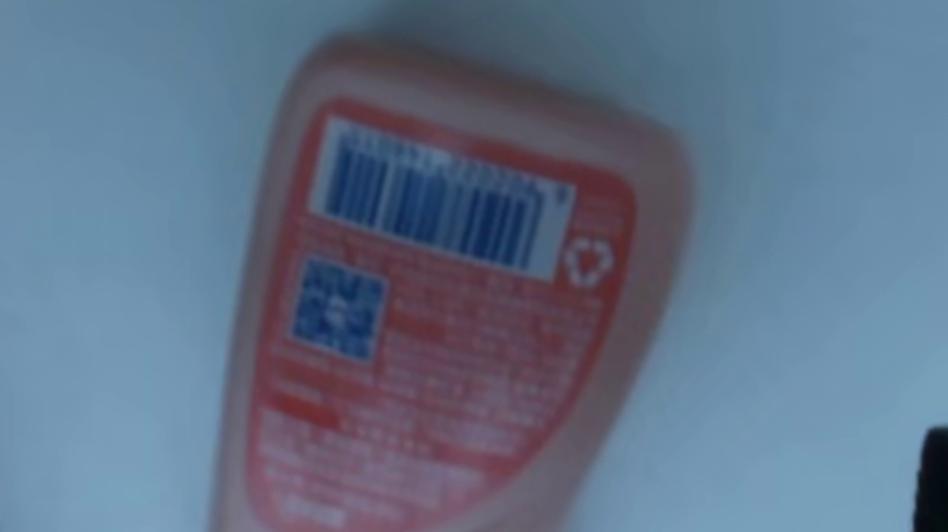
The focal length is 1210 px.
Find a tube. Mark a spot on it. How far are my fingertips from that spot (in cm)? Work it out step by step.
Where the fingertips would meet: at (456, 508), depth ≈ 12.0 cm
Tube: at (446, 345), depth ≈ 15.6 cm
Ahead = object depth − fingertip depth = 15.6 − 12.0 = 3.6 cm
Right of the fingertips ≈ 0.0 cm
Down from the fingertips ≈ -1.1 cm
Distance = √(ahead² + right² + down²) = √(3.6² + 0.0² + (-1.1)²) = 3.8 cm
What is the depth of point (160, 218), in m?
0.185
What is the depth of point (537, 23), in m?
0.173
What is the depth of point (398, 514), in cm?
15.9
